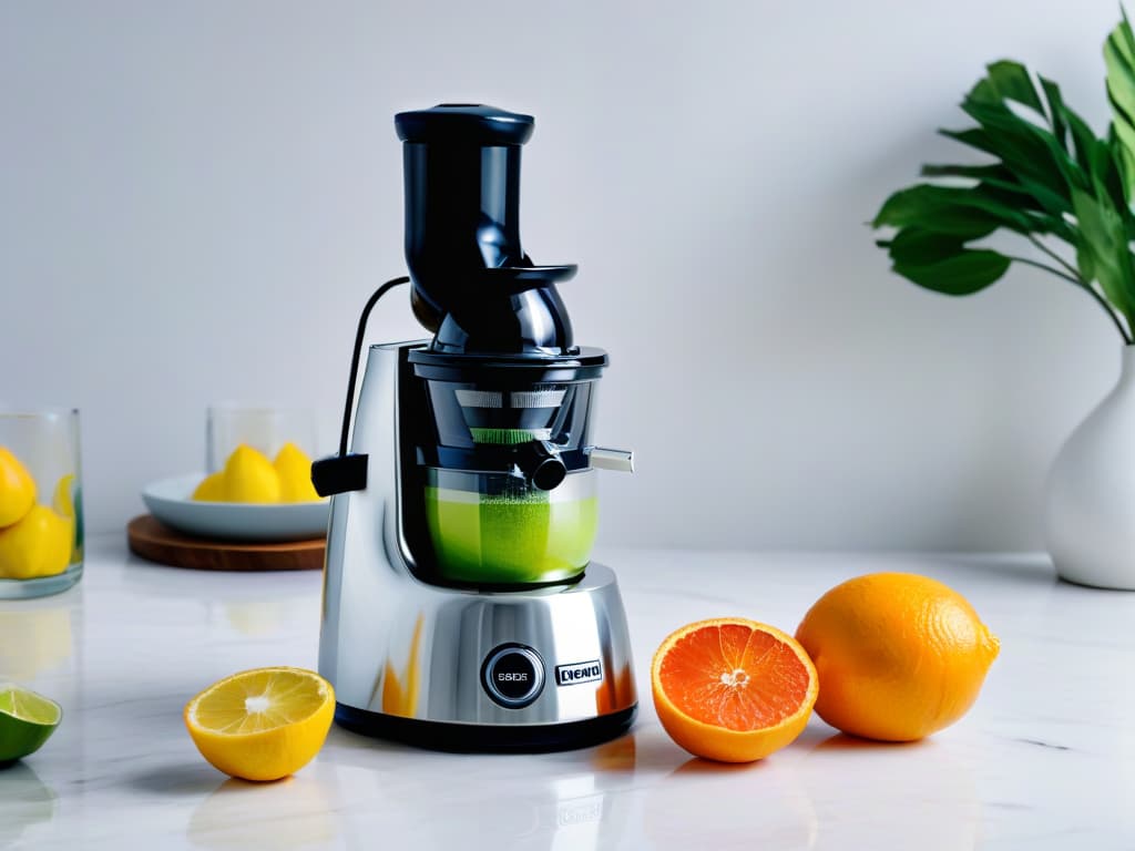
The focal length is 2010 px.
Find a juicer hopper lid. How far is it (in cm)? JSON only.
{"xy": [464, 125], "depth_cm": 98.9}
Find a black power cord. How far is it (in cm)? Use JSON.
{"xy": [358, 358], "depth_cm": 104.9}
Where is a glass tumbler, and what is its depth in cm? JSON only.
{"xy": [256, 431], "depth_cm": 144.8}
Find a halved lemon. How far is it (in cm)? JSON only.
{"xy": [263, 721], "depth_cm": 93.9}
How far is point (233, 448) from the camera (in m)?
1.446
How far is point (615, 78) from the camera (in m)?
1.491
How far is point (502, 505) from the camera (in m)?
0.986
